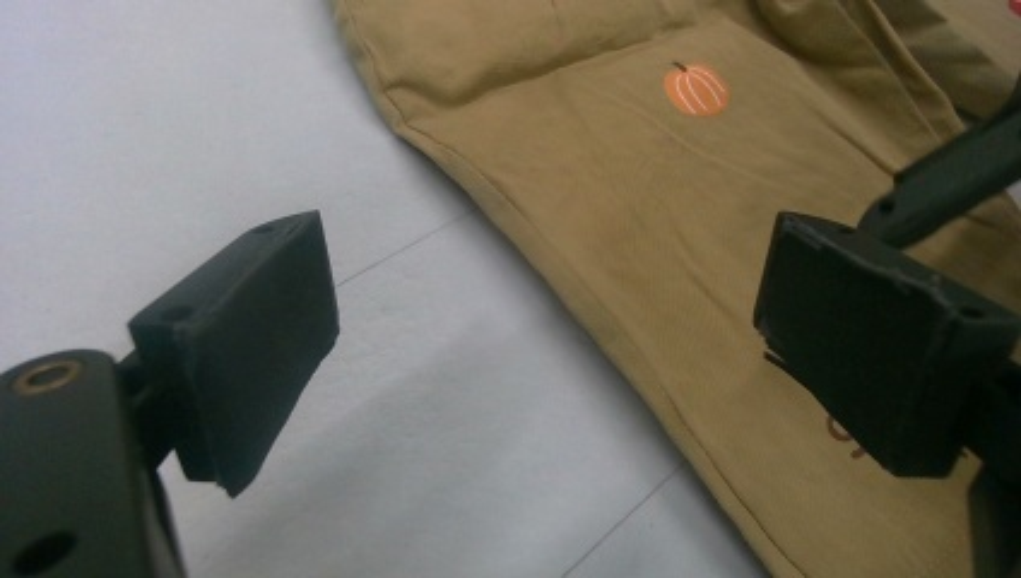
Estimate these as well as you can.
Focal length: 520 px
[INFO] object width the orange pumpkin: 0.9 inches
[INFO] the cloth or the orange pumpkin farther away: The orange pumpkin
